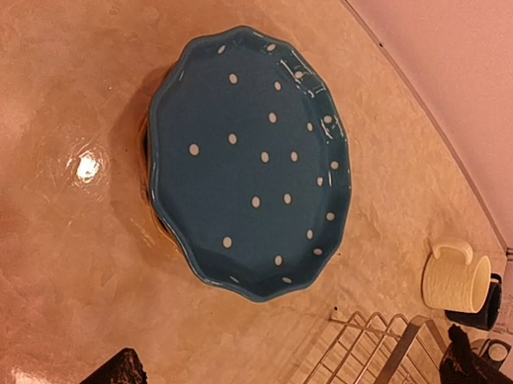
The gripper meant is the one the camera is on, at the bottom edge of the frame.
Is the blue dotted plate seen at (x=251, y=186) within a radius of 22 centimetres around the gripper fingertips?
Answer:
Yes.
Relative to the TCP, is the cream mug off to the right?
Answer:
Yes.
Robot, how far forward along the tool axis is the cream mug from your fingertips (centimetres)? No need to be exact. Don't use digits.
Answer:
Twenty-nine centimetres.
